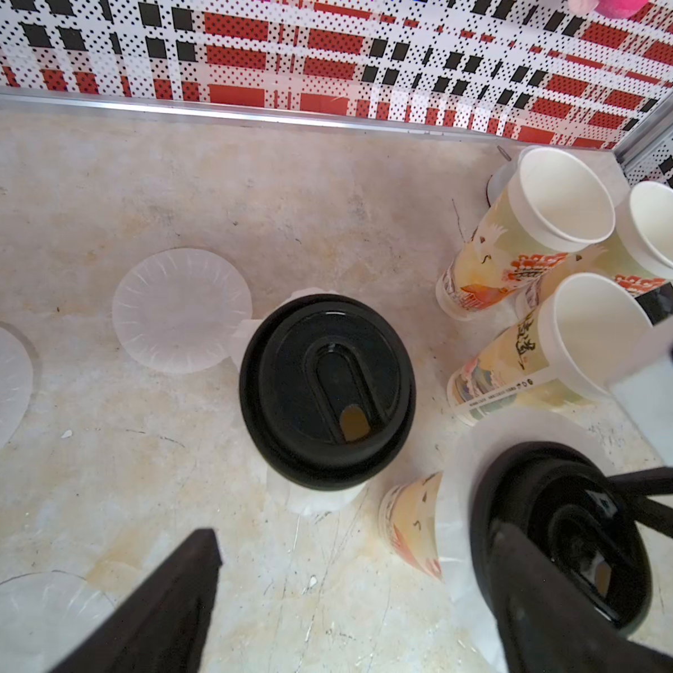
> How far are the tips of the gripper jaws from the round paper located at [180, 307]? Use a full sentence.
The gap from the gripper tips to the round paper located at [180, 307] is around 31.1 cm.
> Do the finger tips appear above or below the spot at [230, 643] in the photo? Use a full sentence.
In the photo, the finger tips are above the spot at [230, 643].
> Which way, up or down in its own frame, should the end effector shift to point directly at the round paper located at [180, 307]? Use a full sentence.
In the gripper frame, the vertical direction toward the round paper located at [180, 307] is down.
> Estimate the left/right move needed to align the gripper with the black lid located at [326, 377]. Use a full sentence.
Taken left-right from the claw, the black lid located at [326, 377] is located 1.2 cm left.
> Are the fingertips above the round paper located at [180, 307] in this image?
No.
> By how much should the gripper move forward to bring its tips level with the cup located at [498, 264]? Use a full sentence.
Depth-wise, along the approach, the cup located at [498, 264] lies in front of the fingers by 26.7 cm.
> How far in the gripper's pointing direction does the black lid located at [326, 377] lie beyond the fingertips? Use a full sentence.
Depth-wise, along the approach, the black lid located at [326, 377] lies in front of the fingers by 8.4 cm.
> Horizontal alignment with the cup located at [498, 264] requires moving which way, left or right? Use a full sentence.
The cup located at [498, 264] lies to the gripper's right.
